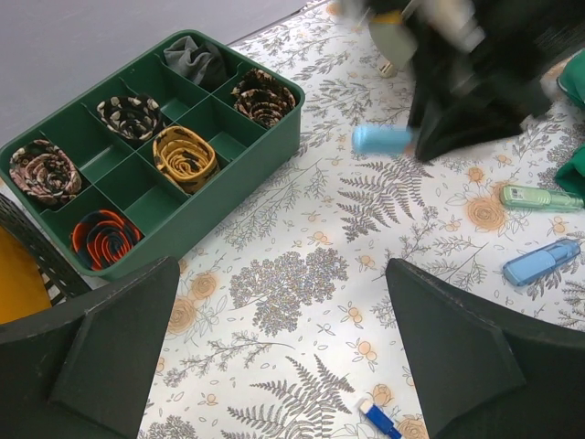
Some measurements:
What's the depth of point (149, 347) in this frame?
Maybe 0.121 metres.
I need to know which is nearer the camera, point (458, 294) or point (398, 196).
Point (458, 294) is closer.
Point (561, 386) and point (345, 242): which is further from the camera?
Point (345, 242), by depth.
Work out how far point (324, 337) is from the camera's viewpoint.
It's roughly 0.360 metres from the lens.
